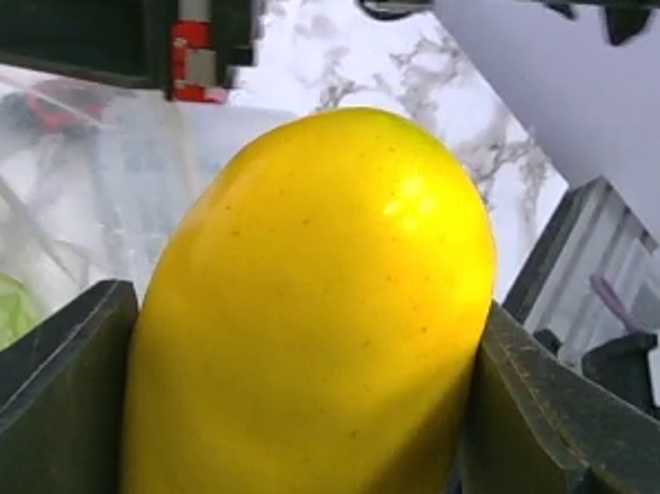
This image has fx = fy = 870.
Estimate, in the real 3D scene, the distance from the spot at pixel [230, 348] to the spot at pixel [276, 154]. A rough figure will do.

3 cm

Estimate, in the real 3D scene, the distance from the spot at pixel [461, 408] to the spot at pixel [290, 348].
1) 1 cm 2) 12 cm 3) 6 cm 4) 3 cm

4

Estimate, in the real 3D scene, the distance from the spot at pixel [263, 290] to the spot at pixel [507, 130].
1) 132 cm 2) 70 cm 3) 252 cm 4) 478 cm

2

Compare the spot at pixel [276, 154] with the spot at pixel [507, 130]: which one is closer to the camera?
1) the spot at pixel [276, 154] 2) the spot at pixel [507, 130]

1

What's the camera depth reading for the spot at pixel [3, 437]?
1) 16 cm 2) 9 cm 3) 30 cm

2

What's the depth to the spot at pixel [461, 408]?
1) 49 cm 2) 13 cm 3) 20 cm 4) 31 cm

2

Please tell me the depth of the spot at pixel [263, 290] as seen from the camera.
1) 11 cm 2) 25 cm

1

Need depth of the spot at pixel [230, 348] from the camera.
1) 6 cm 2) 11 cm

2

